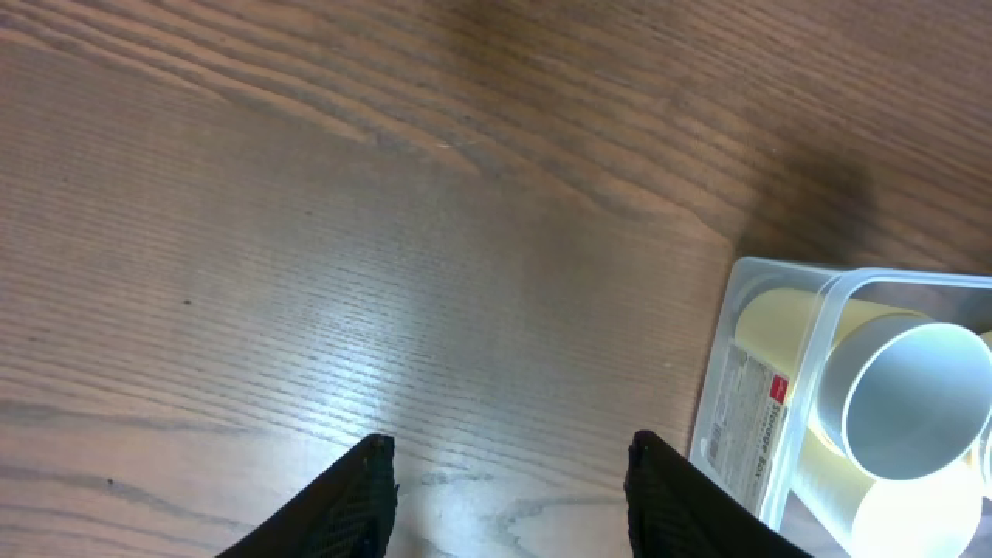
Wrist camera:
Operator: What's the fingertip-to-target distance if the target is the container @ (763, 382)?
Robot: About 21.2 centimeters.
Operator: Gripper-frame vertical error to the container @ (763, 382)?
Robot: 8.8 centimeters down.
